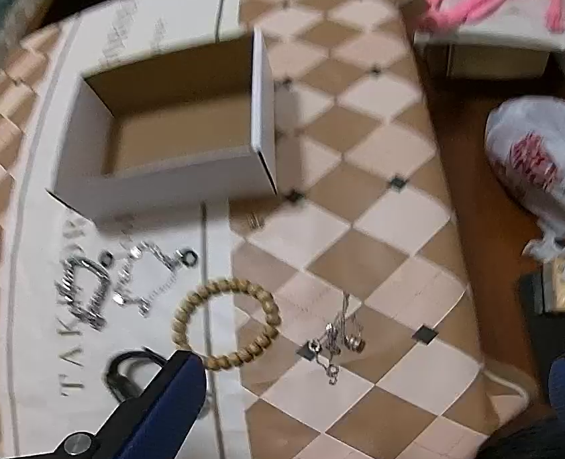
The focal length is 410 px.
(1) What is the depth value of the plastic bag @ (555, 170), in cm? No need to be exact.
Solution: About 56 centimeters.
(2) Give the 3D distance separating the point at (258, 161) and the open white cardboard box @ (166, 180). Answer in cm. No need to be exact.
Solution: About 7 centimeters.
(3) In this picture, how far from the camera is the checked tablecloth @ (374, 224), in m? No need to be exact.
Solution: About 0.31 meters.
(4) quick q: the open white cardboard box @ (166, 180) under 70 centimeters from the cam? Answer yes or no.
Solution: Yes.
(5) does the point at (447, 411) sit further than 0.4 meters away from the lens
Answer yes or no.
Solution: No.
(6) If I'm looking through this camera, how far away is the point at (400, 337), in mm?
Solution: About 281 millimeters.
